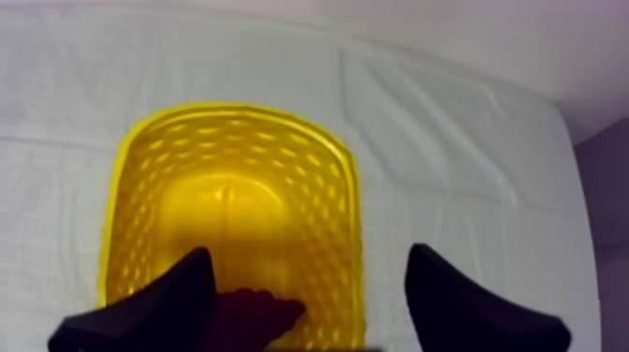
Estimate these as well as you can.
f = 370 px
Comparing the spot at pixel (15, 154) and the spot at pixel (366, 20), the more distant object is the spot at pixel (366, 20).
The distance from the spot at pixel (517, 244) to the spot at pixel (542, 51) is 332 mm.
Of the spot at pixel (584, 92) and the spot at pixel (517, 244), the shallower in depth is the spot at pixel (517, 244).
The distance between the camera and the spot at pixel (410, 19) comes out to 472 mm.
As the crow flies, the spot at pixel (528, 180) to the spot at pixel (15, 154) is 699 mm.
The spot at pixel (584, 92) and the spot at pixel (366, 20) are 501 mm apart.
